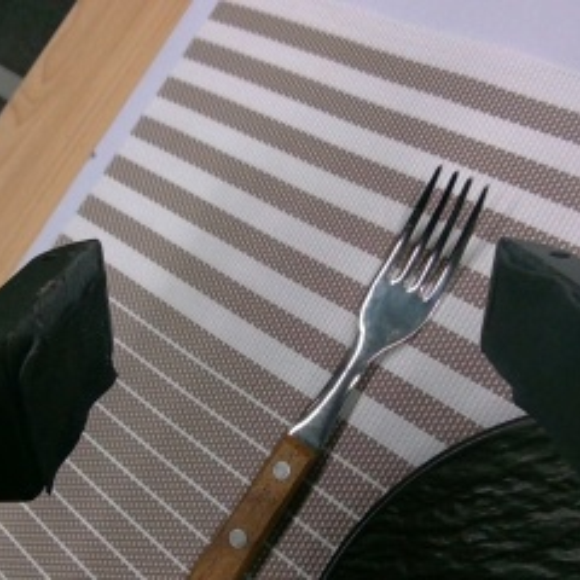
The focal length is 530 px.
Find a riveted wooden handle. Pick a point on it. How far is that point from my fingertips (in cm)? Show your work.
Where the fingertips would meet: pixel (308, 299), depth: about 11.2 cm
Riveted wooden handle: pixel (238, 542), depth: about 17.4 cm
Forward = object depth - fingertip depth = 17.4 - 11.2 = 6.2 cm
Right of the fingertips: about -1.8 cm
Down from the fingertips: about 8.2 cm
Straight-line distance = sqrt(forward^2 + right^2 + down^2) = sqrt(6.2^2 + (-1.8)^2 + 8.2^2) = 10.4 cm
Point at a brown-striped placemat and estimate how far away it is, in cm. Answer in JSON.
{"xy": [322, 100], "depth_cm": 22.1}
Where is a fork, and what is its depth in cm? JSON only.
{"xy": [416, 276], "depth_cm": 18.8}
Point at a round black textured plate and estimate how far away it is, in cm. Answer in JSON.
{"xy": [489, 515], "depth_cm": 14.7}
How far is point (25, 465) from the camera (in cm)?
7.4
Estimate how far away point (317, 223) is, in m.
0.207
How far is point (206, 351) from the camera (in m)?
0.206
